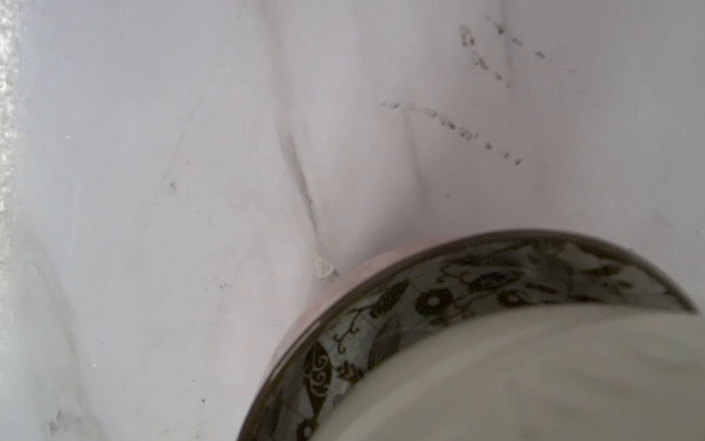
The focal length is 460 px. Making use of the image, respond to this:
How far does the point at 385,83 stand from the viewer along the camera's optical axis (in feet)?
0.468

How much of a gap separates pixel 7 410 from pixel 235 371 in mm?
73

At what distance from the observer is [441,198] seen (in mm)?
155

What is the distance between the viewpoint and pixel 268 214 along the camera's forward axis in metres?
0.139

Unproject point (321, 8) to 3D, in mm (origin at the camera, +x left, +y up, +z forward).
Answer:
(10, 55, 133)

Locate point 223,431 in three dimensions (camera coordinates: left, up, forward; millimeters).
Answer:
(44, -67, 147)

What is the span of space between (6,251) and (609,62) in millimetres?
189

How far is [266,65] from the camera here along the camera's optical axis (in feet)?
0.431

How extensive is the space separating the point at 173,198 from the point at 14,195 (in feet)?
0.145

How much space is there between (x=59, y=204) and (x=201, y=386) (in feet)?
0.226

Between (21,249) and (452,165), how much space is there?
132 mm

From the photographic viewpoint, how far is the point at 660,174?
0.176 meters

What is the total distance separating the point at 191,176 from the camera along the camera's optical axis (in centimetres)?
13.0

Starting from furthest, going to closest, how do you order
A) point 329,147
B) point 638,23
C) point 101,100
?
point 638,23 → point 329,147 → point 101,100

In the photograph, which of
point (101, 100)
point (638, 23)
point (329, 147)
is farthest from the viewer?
point (638, 23)

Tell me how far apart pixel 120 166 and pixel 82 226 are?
0.066 ft

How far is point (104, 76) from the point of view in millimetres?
119

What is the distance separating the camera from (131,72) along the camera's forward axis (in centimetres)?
12.1

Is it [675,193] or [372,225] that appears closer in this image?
[372,225]

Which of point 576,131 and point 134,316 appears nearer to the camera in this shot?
point 134,316

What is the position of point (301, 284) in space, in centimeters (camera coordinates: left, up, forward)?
(1.7, -1.9, 14.6)

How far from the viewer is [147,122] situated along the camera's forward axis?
124 mm
